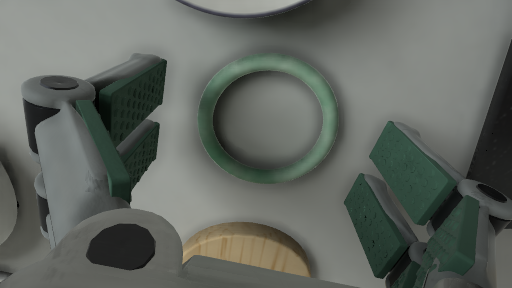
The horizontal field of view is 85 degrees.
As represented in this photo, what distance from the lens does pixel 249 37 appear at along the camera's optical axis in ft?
0.43

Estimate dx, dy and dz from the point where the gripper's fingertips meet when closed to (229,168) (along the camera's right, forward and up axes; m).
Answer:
(-0.020, 0.026, -0.013)

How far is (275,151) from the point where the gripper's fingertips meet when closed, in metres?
0.03

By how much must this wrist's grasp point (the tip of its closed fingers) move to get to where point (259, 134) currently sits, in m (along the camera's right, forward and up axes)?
(-0.003, 0.027, 0.006)

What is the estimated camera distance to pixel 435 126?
5.93 inches

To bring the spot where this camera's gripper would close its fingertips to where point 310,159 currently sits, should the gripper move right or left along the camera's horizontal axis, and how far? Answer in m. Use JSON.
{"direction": "right", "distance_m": 0.025}

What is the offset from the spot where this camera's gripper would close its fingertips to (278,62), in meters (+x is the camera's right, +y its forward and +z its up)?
(0.005, -0.002, 0.038)

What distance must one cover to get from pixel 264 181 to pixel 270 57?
0.07 metres

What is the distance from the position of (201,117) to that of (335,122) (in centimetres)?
6.7

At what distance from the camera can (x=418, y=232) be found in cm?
18.9

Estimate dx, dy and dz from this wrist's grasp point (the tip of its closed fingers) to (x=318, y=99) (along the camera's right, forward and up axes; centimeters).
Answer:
(2.6, 1.0, 2.3)

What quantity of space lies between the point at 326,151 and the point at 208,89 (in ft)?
0.23

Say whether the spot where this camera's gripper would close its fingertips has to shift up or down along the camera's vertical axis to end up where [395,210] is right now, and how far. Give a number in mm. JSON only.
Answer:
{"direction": "down", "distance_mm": 28}

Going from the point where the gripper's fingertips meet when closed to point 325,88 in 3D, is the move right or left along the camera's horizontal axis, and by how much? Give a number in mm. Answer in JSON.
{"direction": "right", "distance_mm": 28}

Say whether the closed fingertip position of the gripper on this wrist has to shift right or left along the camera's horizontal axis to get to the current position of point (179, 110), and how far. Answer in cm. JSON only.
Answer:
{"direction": "left", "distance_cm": 4.6}

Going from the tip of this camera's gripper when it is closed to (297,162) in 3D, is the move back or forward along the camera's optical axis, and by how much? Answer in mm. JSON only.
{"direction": "forward", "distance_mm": 29}

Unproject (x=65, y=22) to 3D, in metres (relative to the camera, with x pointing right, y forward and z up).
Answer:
(-0.089, 0.130, 0.057)

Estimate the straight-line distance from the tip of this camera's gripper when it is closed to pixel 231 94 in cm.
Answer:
3.5

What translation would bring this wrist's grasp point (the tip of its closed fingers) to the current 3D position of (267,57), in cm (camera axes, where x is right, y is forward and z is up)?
(0.0, -0.2, 4.0)

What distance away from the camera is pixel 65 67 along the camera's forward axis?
140mm
